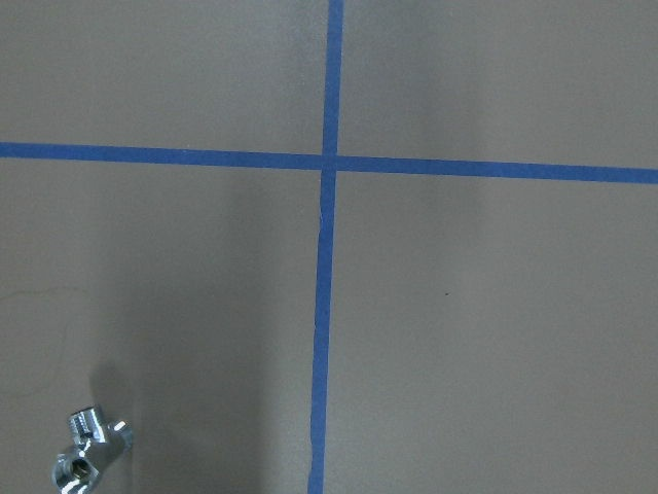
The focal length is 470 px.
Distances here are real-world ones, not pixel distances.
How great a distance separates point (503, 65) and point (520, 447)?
0.841ft

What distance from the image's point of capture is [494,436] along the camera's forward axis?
1.036ft

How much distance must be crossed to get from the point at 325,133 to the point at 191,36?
11.1 centimetres

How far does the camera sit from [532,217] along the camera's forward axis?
319 millimetres

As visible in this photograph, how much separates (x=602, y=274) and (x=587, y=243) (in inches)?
0.91

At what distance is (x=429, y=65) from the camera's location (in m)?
0.319

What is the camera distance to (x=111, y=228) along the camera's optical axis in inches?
12.41

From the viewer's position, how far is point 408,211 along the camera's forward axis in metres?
0.318

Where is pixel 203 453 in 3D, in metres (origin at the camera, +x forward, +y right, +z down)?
(0.313, -0.083, 0.138)

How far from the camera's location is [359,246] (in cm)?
31.7

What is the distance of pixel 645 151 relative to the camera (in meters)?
0.320

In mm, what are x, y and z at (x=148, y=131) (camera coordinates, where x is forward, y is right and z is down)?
(316, -121, -76)

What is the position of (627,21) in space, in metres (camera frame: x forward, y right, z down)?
(0.322, 0.204, -0.153)

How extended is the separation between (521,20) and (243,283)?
259mm

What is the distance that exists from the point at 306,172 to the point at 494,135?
128mm

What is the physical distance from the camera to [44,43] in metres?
0.316

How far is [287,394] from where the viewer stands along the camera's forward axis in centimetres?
31.5

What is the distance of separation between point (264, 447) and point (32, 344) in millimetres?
168
